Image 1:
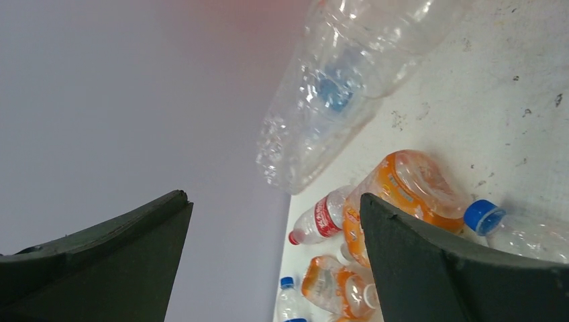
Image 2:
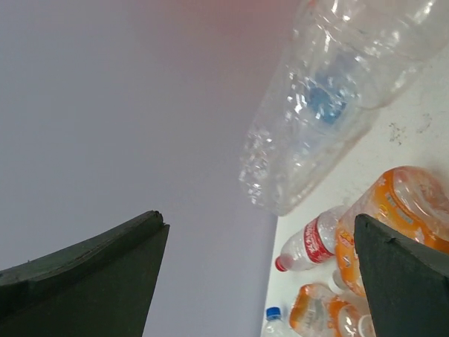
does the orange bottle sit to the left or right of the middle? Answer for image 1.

right

